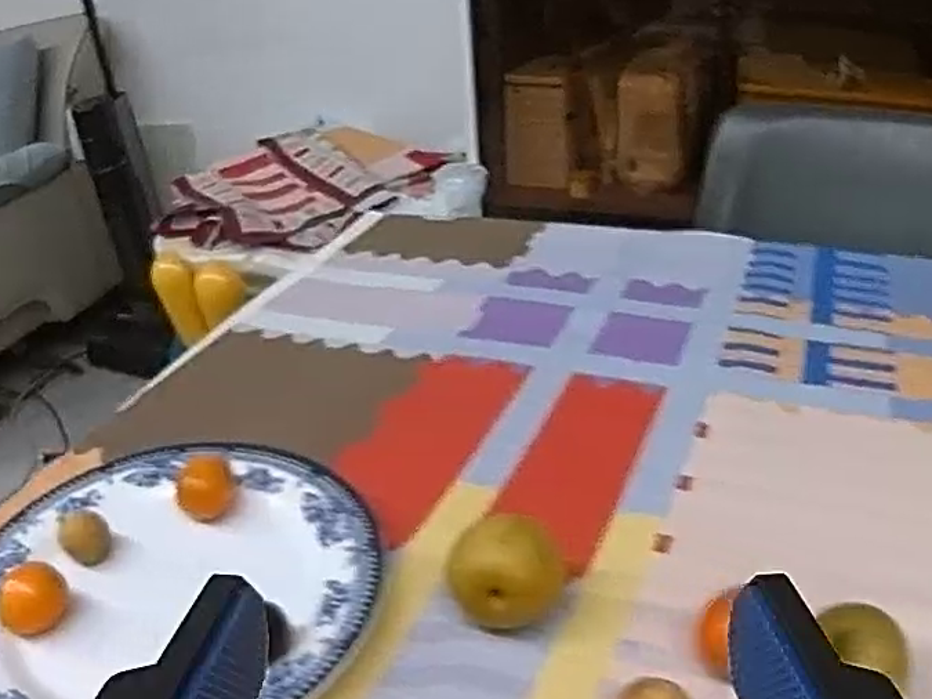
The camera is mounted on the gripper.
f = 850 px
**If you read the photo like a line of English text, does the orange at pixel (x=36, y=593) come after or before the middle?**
Before.

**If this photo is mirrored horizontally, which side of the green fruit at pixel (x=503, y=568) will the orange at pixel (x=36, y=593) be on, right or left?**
Right.

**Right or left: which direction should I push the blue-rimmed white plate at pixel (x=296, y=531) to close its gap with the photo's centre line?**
Right.

